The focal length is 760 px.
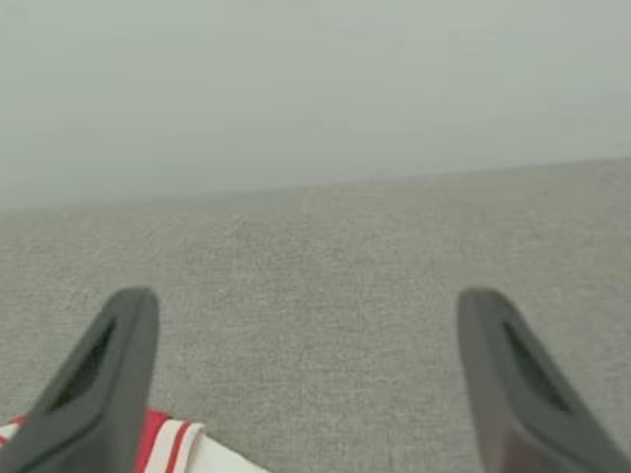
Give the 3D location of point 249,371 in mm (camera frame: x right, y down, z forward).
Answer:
(-28, 58, 321)

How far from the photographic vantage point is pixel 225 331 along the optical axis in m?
0.346

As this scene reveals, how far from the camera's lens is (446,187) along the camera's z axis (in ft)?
1.488

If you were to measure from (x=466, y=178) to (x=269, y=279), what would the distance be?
153 millimetres

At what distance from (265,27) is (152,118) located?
127 mm

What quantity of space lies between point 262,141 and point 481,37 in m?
0.199

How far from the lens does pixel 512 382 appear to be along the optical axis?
0.298 feet

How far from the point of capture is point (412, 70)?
616mm

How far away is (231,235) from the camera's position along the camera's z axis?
1.401ft

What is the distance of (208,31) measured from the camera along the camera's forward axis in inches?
23.82

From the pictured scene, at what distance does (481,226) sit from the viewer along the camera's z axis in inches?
15.95

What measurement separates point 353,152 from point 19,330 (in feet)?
1.186

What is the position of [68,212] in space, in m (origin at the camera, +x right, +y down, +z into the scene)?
(-0.161, -0.016, 0.490)

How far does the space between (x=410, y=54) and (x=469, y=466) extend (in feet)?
1.348

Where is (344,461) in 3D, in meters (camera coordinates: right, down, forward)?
(0.011, 0.083, 0.276)

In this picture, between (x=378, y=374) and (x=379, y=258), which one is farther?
(x=379, y=258)

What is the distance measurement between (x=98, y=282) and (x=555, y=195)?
10.16 inches

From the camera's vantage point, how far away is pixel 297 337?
0.336m

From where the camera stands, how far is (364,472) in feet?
0.888
